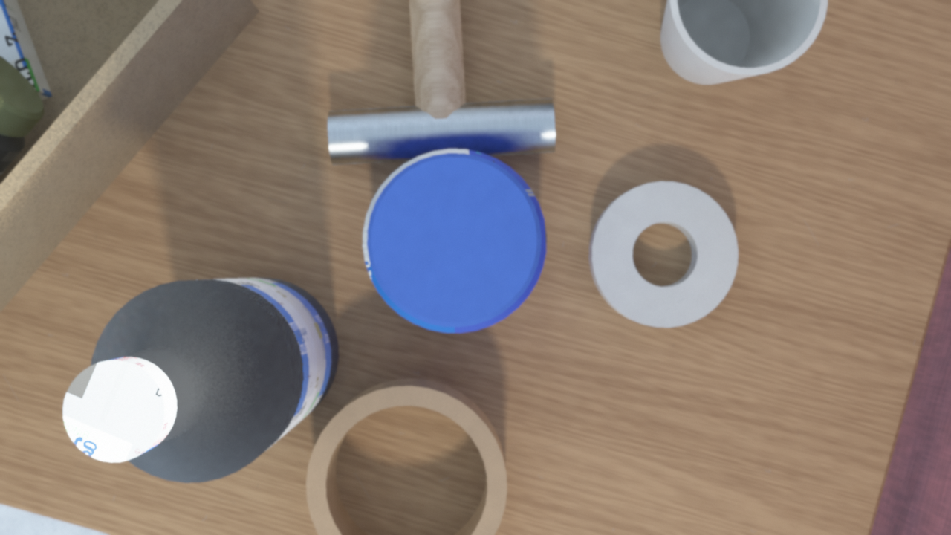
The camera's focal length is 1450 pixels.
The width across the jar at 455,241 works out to 8.0 cm.
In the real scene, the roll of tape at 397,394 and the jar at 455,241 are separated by 9.2 cm, point to point.
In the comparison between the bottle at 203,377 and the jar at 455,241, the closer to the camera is the bottle.
